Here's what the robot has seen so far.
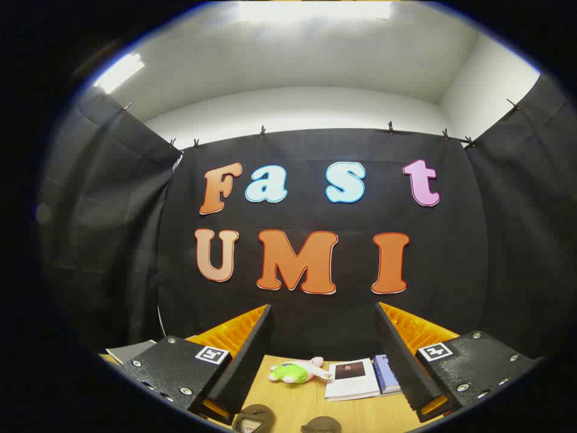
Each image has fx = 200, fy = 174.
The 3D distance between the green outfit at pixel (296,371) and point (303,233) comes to 66.4 cm.
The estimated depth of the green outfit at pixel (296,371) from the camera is 43.2 cm.
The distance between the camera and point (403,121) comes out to 144.1 cm.
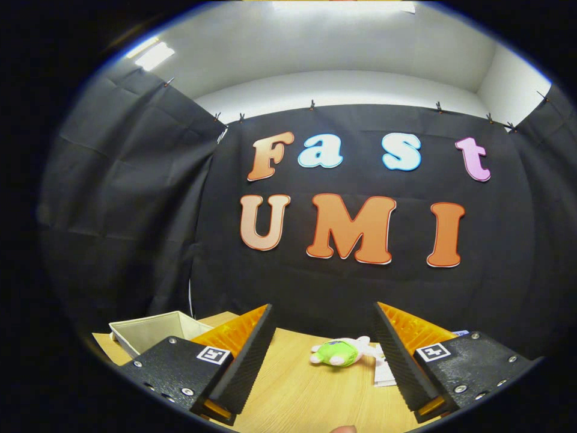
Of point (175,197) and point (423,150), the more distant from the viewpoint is point (175,197).
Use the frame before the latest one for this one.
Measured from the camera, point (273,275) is 86.7 cm away.
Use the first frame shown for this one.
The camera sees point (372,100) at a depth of 158.7 cm.
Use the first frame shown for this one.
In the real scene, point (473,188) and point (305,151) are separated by 99.7 cm, point to point.
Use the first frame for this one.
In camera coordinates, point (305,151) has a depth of 106.2 cm.
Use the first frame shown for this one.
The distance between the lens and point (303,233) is 89.9 cm.
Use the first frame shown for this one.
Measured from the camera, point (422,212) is 77.2 cm away.
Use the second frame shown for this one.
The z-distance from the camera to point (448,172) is 66.4 cm.
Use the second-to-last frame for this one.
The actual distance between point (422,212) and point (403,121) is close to 131.4 cm.
